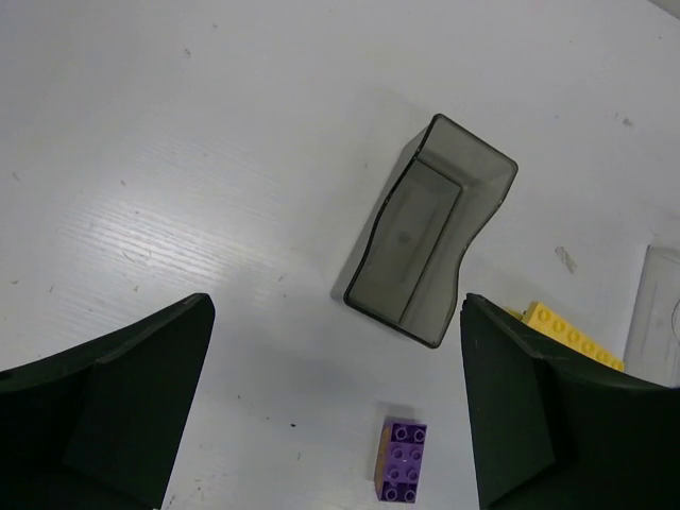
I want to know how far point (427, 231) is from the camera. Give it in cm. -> 37.2
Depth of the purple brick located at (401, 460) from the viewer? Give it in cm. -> 33.4
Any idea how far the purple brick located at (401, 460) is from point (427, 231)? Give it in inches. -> 7.6
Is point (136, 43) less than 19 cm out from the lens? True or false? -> false
